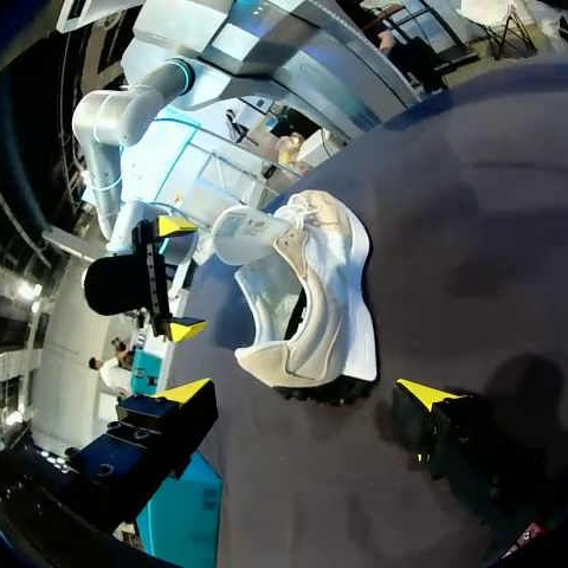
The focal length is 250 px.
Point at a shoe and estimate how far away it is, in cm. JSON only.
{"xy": [311, 352], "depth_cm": 19.5}
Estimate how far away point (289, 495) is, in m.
0.231
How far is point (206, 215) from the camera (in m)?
3.627
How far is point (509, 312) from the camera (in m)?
0.145
